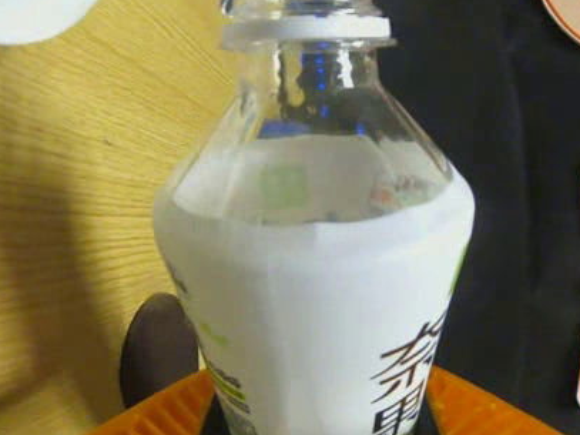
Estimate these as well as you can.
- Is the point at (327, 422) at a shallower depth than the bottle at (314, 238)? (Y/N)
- N.
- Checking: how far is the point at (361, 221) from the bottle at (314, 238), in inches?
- 0.3 in.
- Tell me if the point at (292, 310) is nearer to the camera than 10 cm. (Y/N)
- Y.
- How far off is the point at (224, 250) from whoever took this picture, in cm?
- 6.9 cm.
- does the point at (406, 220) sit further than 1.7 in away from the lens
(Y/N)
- Y.
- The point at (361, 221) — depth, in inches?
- 2.7 in.
